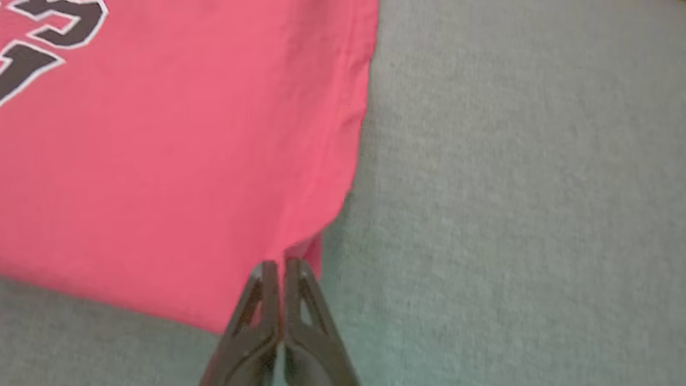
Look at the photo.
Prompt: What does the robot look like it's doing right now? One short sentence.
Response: It seems to be gripping the corner of a piece of fabric, maybe to fold or move it.

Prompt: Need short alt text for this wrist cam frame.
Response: Gripper at the corner of a garment

Prompt: Depth to point (x=624, y=18), please. Give it in m.
Response: 0.312 m

Prompt: The jersey at (x=27, y=95) is how far from the camera? Give it in m.
Response: 0.172 m

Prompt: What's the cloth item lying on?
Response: A grey-green, fabric-like surface

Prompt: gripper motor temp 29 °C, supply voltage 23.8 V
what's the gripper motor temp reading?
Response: 29 °C

Prompt: What's the spatial distance between point (x=263, y=205) and point (x=92, y=287)? Give it in m.
Response: 0.071 m

